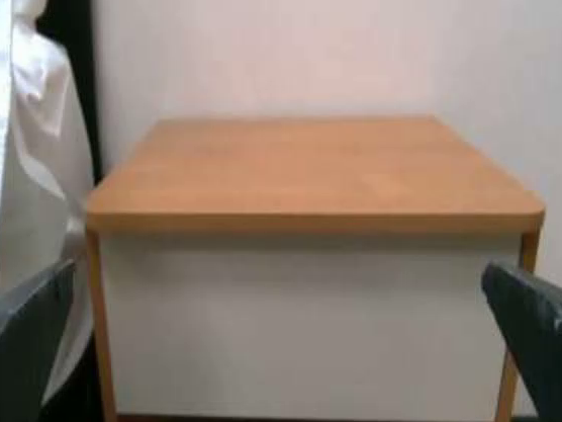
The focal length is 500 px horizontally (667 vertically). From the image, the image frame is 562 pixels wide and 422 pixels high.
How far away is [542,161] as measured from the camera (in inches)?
29.33

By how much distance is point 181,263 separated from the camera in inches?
16.82

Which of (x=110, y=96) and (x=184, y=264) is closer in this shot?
(x=184, y=264)

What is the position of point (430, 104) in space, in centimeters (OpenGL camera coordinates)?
(20.7, 11.0, -72.3)

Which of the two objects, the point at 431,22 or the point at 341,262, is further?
the point at 431,22

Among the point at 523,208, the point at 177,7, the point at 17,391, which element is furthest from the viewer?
the point at 177,7

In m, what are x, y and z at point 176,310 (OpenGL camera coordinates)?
(-0.095, -0.068, -0.439)

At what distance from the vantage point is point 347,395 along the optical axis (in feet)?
1.50

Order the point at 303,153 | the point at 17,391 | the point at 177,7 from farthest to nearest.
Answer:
the point at 177,7
the point at 303,153
the point at 17,391

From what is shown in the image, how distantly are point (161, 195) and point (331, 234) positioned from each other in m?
0.15

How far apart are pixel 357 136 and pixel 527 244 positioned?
246 millimetres

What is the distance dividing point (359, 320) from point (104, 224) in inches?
9.06

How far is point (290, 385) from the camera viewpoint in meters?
0.46

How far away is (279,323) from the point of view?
44.1cm

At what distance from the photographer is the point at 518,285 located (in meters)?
0.11

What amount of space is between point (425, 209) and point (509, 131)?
39.9 centimetres

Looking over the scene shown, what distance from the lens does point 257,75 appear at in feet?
2.33

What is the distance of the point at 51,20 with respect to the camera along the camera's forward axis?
0.62 metres

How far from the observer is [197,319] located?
441 millimetres

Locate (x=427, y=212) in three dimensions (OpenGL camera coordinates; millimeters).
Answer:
(114, -2, -400)

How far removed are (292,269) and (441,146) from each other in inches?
9.54

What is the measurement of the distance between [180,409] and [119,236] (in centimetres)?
14.2
